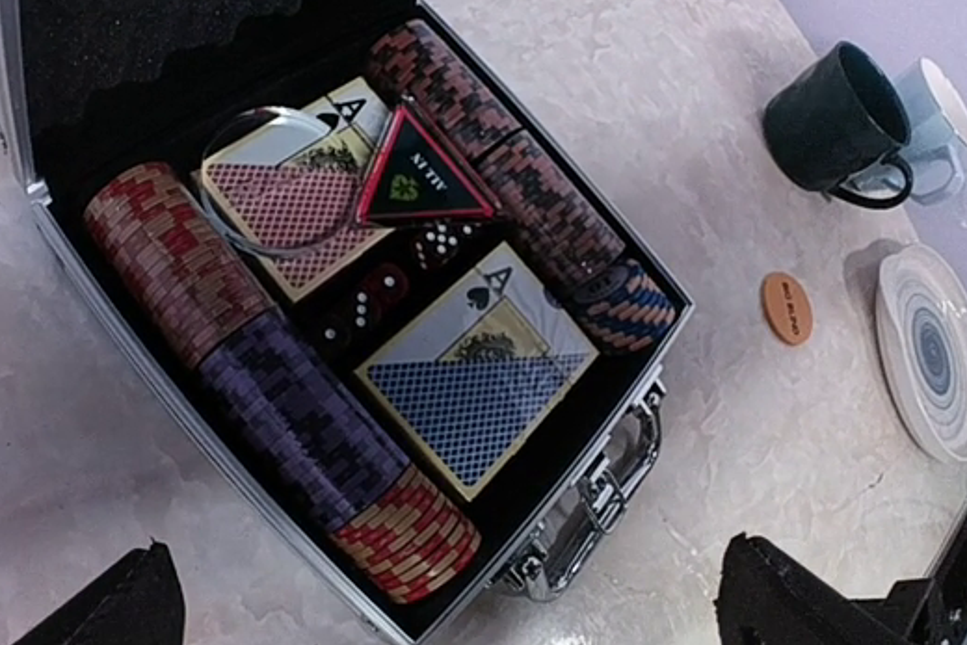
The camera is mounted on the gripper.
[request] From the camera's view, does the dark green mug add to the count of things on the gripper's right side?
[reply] yes
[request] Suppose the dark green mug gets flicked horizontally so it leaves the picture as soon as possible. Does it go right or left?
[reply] right
